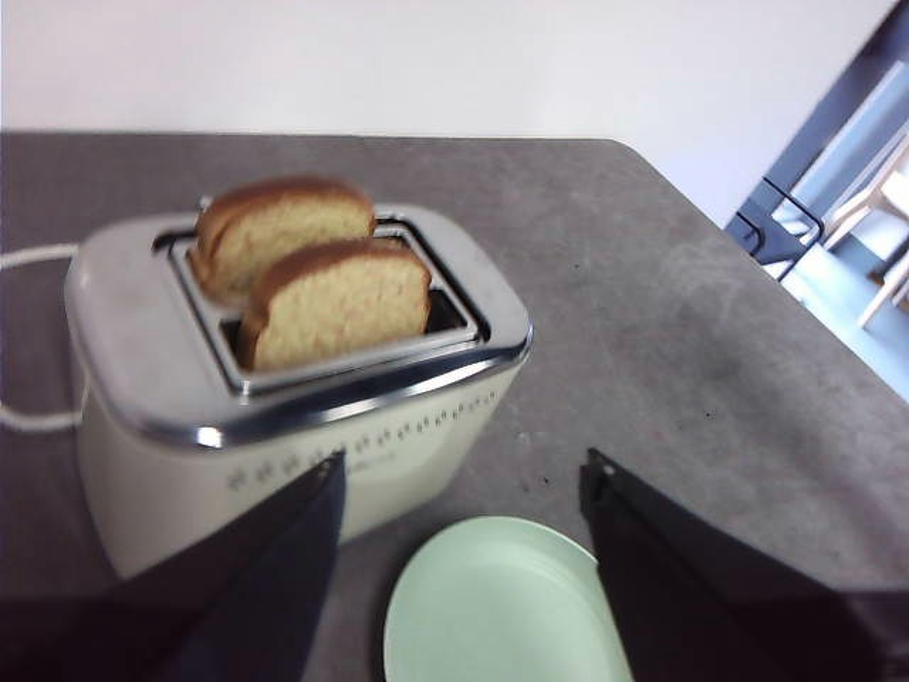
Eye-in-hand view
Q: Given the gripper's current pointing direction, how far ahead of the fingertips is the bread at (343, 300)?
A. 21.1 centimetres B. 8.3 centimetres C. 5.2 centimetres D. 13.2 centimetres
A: A. 21.1 centimetres
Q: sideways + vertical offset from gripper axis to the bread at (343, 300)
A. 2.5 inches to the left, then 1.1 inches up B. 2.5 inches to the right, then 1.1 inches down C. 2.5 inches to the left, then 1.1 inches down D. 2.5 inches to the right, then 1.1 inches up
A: C. 2.5 inches to the left, then 1.1 inches down
